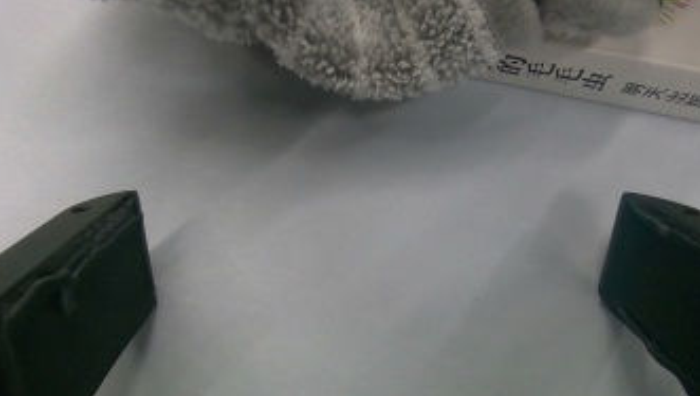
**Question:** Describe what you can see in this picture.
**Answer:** A fluffy grey plush-like item sits at the top of the view, next to what looks like a book with Chinese characters along its spine. The two dark jaws of a gripper reach in from the left and right edges. Between them is an empty stretch of pale surface with soft shadows.

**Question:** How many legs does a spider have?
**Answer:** Eight legs.

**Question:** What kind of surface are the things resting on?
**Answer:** They are resting on a plain, smooth white surface.

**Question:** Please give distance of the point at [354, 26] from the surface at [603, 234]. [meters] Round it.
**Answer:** 0.08

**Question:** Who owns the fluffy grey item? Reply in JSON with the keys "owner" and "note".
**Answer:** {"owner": null, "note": "The photo doesn't show who owns it, so I can't tell."}

